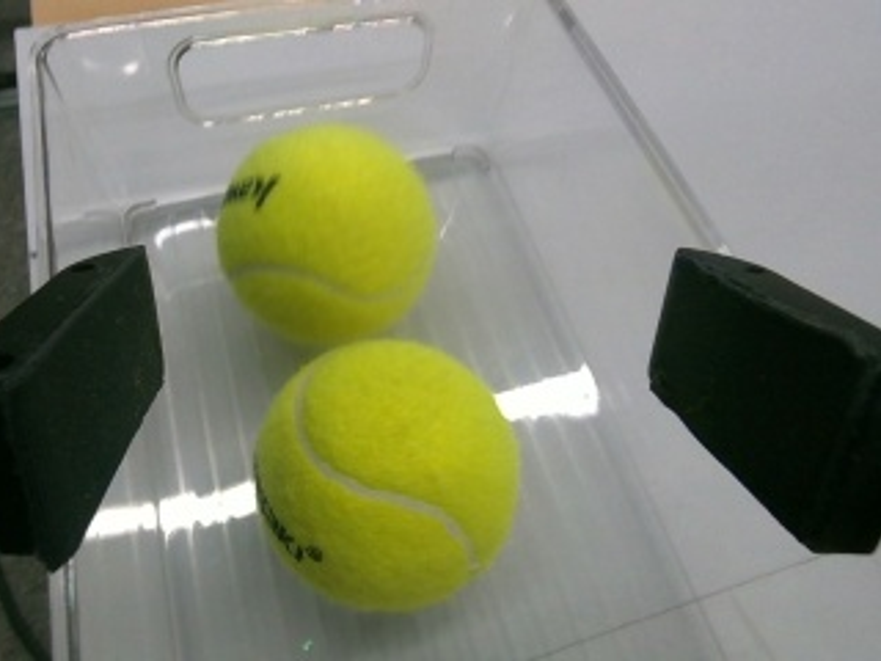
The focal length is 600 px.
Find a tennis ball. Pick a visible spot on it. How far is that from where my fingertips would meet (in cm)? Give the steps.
Where the fingertips would meet: at (395, 304), depth ≈ 10.8 cm
Tennis ball: at (386, 447), depth ≈ 13.5 cm
Ahead = object depth − fingertip depth = 13.5 − 10.8 = 2.7 cm
Right of the fingertips ≈ -0.1 cm
Down from the fingertips ≈ 3.1 cm
Straight-line distance = √(ahead² + right² + down²) = √(2.7² + (-0.1)² + 3.1²) = 4.1 cm
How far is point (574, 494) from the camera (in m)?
0.19
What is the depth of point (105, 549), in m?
0.17
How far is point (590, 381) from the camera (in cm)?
20.9
